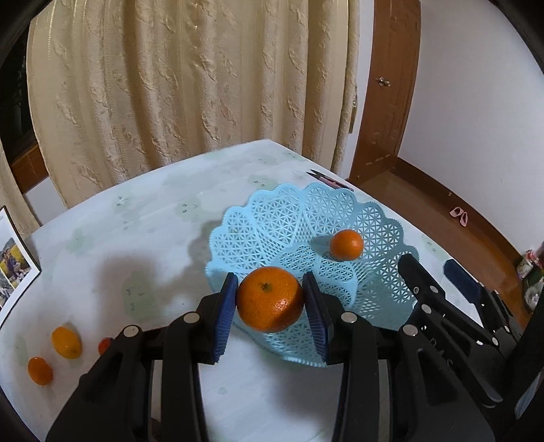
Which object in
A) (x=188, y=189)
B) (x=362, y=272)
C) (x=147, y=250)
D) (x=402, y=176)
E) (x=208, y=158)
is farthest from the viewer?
(x=402, y=176)

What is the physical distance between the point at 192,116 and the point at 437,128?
2.225 m

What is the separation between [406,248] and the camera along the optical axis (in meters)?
0.195

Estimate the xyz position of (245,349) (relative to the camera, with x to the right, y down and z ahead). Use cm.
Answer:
(-2.3, 11.5, 16.8)

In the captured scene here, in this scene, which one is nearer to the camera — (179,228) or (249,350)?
(249,350)

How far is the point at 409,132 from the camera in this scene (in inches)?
67.95

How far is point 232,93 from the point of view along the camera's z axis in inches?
24.28

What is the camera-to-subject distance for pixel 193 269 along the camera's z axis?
232 mm

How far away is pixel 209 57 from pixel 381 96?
1.380 m

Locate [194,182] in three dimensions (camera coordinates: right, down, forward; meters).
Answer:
(-0.139, -0.078, 0.365)

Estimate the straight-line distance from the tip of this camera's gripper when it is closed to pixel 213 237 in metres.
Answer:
0.086

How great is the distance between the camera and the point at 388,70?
105.4 cm

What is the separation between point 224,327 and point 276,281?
0.124ft

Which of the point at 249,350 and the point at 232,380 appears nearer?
the point at 232,380

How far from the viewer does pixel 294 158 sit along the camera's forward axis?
1.447ft

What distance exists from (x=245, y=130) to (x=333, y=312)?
773 millimetres

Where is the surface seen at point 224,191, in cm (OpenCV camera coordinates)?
(-7.6, -5.5, 34.4)

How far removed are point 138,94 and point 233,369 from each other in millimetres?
659

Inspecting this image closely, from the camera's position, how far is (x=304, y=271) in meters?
0.229

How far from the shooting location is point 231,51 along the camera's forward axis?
50.4cm

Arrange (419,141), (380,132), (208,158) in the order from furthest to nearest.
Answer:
(419,141)
(380,132)
(208,158)

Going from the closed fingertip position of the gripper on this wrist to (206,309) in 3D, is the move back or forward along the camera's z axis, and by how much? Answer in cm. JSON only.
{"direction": "back", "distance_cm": 4.5}

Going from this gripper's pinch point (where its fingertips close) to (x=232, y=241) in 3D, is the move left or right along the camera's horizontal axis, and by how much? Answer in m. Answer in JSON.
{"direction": "left", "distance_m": 0.039}

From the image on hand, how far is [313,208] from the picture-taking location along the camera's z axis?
0.268 m

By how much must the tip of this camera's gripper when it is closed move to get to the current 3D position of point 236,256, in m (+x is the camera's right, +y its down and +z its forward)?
(-0.035, -0.001, 0.085)

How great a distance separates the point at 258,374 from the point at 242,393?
0.023 meters
